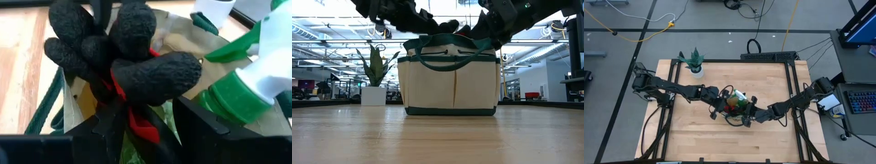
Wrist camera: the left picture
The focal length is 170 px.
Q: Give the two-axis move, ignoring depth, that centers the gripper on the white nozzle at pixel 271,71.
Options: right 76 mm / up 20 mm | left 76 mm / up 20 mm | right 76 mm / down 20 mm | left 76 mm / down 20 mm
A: right 76 mm / up 20 mm
